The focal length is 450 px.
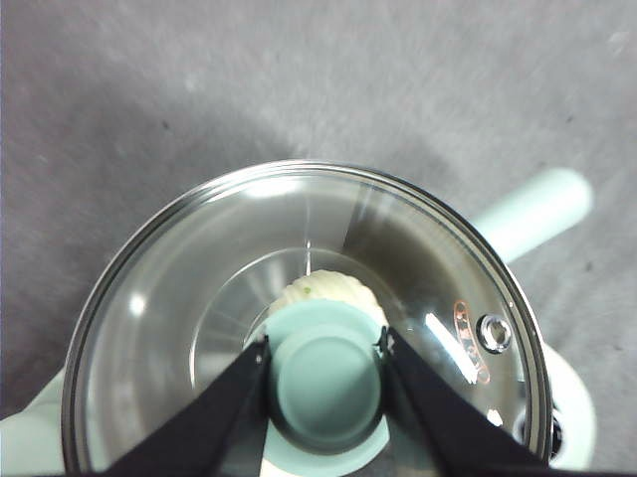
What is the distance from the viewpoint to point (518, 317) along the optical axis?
0.542 ft

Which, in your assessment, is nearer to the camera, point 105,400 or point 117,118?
point 105,400

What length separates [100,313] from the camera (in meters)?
0.152

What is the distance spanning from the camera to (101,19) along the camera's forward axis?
352 millimetres

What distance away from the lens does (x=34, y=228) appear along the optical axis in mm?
307

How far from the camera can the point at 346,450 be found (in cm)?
10.6

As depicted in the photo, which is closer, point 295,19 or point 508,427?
point 508,427

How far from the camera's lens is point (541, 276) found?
0.341 metres

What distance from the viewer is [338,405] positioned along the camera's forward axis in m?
0.107

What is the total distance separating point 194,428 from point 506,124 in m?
0.357

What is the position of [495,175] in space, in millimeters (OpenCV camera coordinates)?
(133, -50, 355)

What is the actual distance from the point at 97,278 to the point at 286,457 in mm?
239

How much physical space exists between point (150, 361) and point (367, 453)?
9.1cm

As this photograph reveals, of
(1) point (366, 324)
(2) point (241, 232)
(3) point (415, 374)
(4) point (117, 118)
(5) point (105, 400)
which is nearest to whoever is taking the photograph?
(3) point (415, 374)

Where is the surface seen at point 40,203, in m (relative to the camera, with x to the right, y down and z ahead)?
(-0.196, -0.025, 0.311)

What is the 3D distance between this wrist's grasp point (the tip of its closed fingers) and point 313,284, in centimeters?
3.3

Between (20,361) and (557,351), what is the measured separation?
363mm

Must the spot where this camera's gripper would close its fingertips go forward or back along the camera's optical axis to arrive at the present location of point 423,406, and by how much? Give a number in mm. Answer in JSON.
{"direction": "back", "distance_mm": 39}

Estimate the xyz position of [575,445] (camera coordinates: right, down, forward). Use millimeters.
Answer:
(141, 117, 256)

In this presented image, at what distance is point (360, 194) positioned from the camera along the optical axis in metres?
0.178

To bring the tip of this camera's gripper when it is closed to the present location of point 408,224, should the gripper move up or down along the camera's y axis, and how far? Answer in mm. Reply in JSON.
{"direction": "up", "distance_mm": 36}

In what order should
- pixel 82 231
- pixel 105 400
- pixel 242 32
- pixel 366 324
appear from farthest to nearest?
pixel 242 32
pixel 82 231
pixel 105 400
pixel 366 324

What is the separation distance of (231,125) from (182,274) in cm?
19.8

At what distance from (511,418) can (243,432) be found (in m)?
0.110

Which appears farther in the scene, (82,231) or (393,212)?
(82,231)

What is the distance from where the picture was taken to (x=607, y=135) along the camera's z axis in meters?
0.376

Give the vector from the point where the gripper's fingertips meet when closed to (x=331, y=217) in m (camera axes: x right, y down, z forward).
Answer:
(0.001, -0.039, 0.060)
